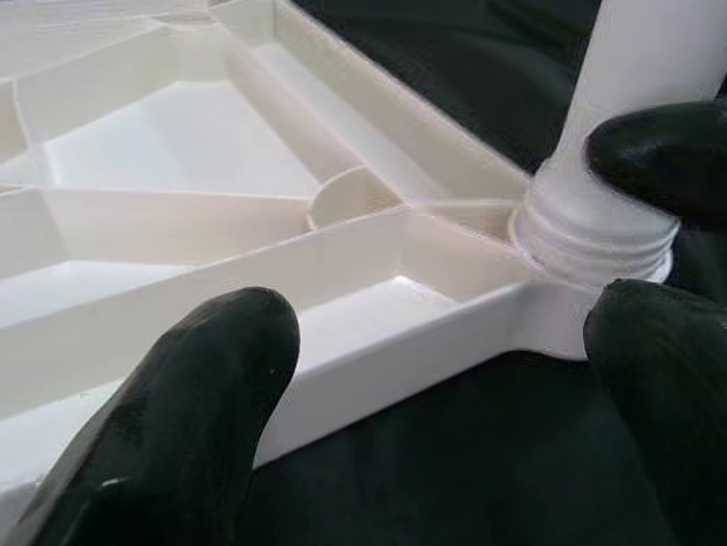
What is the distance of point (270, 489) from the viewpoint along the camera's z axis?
0.14 m

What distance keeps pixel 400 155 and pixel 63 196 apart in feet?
0.43

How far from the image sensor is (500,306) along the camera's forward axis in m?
0.14

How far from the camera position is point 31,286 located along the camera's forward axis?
0.596ft

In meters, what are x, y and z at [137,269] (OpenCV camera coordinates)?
(-0.073, -0.001, 0.188)

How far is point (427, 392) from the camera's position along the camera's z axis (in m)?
0.16

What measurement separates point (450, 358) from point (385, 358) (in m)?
0.02

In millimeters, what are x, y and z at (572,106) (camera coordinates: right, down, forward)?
(53, -42, 139)

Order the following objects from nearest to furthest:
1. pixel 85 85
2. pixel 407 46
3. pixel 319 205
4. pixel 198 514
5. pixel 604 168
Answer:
pixel 198 514 → pixel 604 168 → pixel 319 205 → pixel 85 85 → pixel 407 46

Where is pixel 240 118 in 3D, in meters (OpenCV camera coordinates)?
(-0.059, -0.074, 0.275)

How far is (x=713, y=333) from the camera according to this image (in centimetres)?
6.9

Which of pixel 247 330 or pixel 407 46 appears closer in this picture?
pixel 247 330

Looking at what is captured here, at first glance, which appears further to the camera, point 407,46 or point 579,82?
point 407,46

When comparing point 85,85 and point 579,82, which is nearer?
point 579,82

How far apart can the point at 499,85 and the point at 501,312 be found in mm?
205

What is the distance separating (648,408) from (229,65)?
0.938 ft

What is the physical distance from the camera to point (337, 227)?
16.2 cm

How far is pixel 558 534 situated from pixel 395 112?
0.605ft

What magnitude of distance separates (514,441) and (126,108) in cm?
23.9

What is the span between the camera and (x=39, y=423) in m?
0.15

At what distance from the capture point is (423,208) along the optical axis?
0.551 ft

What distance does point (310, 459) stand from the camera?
14.6 cm

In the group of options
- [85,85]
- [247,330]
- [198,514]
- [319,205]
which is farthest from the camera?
[85,85]
